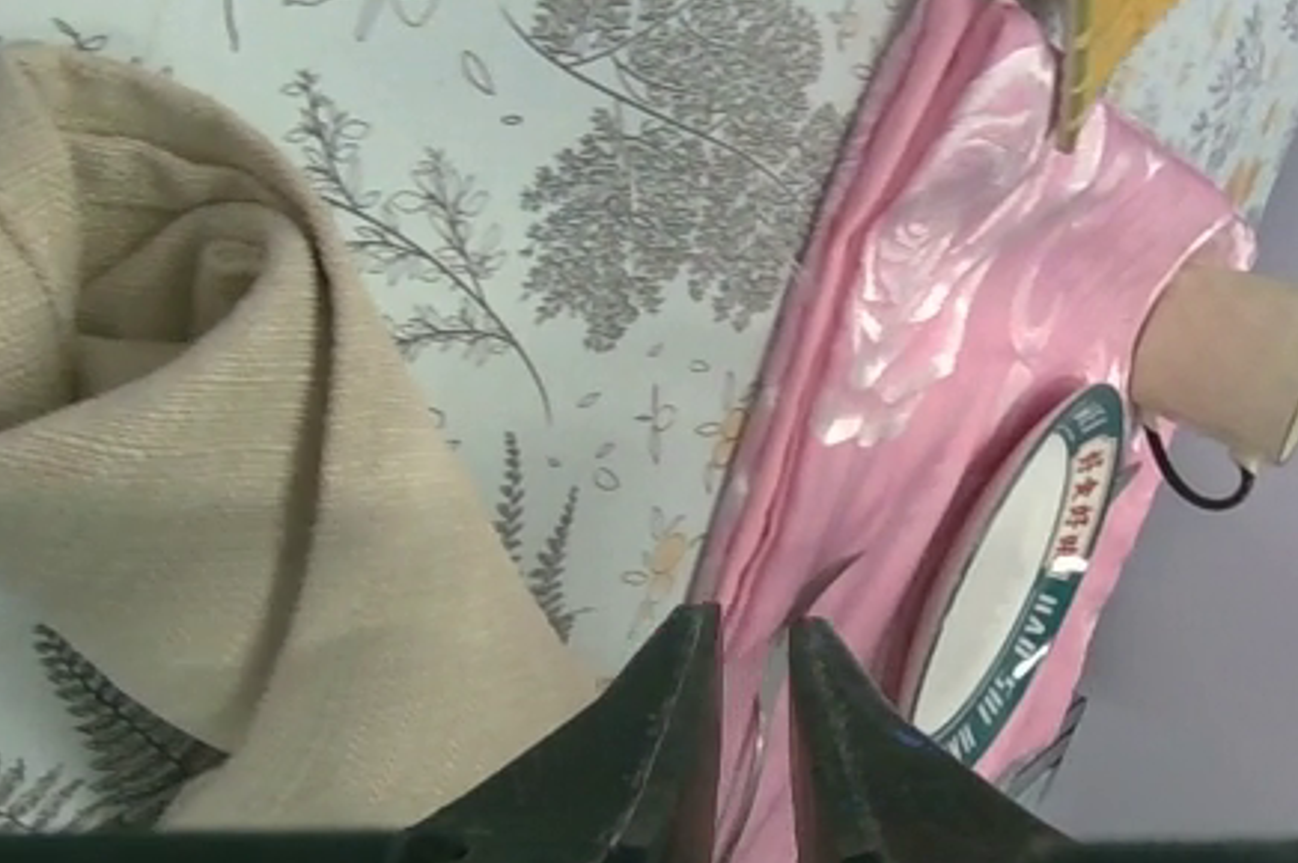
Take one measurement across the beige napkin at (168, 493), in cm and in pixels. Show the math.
Real span ≈ 5.2 cm
Endpoints: (41, 611), (374, 305)
Apparent span = √((374 − 41)² + (611 − 305)²) = 452 px
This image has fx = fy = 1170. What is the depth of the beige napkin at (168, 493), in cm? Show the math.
Depth = focal length × real span / apparent span = 1170 × 5.2 / 452 = 13.5 cm
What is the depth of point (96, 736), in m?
0.18
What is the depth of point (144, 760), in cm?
18.5
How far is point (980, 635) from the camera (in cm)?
54.3
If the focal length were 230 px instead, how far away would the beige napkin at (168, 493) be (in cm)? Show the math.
Depth = focal length × real span / apparent span = 230 × 5.2 / 452 = 2.6 cm
